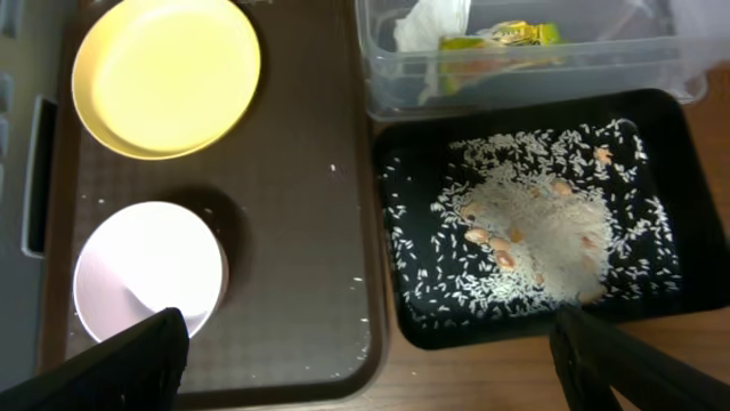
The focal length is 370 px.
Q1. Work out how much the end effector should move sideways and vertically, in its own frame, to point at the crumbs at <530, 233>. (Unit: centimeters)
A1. Right 15.1 cm and down 9.2 cm

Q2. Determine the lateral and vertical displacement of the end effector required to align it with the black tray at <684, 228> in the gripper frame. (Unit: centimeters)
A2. Right 28.2 cm and down 8.2 cm

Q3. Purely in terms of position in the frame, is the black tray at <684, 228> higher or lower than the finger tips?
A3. Higher

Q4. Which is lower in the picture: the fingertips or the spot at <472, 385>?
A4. The spot at <472, 385>

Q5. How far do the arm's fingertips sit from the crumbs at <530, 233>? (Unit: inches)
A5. Roughly 11.2 in

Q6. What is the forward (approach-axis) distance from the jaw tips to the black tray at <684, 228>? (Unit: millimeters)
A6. Roughly 214 mm

